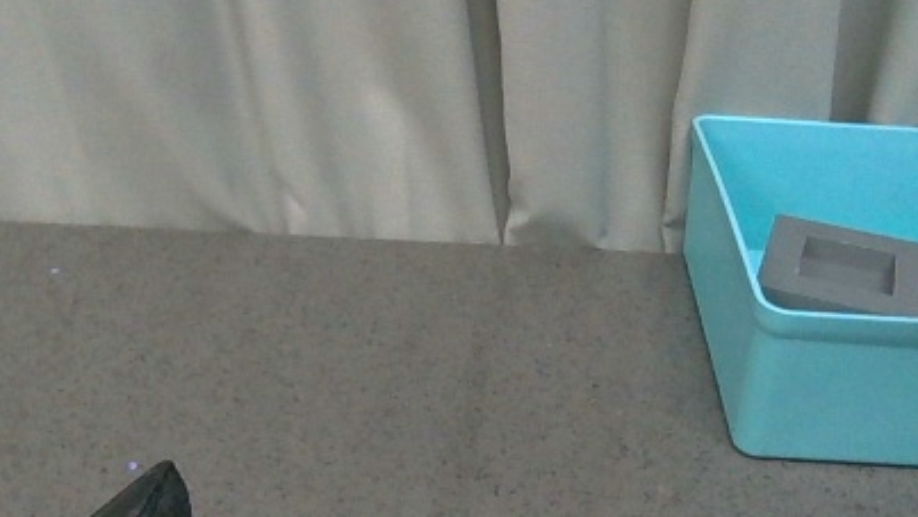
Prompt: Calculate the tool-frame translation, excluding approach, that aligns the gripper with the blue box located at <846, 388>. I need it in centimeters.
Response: In gripper coordinates, pointing the fingers straight at the blue box located at <846, 388> calls for a shift of 17.7 cm to the right and 19.1 cm down.

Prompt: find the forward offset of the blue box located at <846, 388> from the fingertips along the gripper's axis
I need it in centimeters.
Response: That'd be 29.5 cm.

